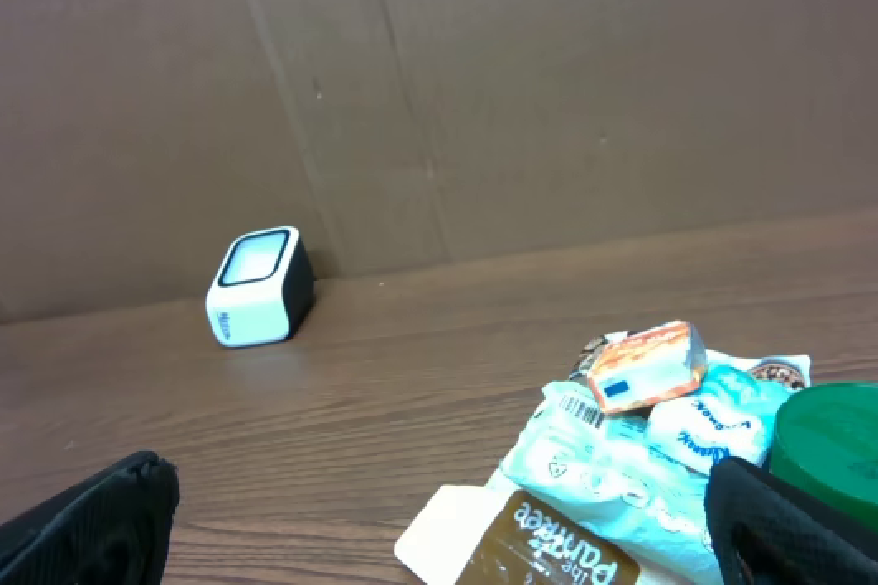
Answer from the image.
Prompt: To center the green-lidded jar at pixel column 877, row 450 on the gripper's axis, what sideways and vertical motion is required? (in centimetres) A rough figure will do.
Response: 15 cm right; 6 cm down.

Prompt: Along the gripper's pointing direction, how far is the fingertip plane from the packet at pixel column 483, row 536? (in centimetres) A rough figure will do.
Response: 12 cm.

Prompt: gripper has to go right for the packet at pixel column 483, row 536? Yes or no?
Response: Yes.

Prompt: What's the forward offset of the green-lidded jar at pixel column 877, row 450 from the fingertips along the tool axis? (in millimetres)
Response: 80 mm.

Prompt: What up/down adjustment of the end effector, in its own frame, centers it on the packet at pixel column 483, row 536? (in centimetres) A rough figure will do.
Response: 15 cm down.

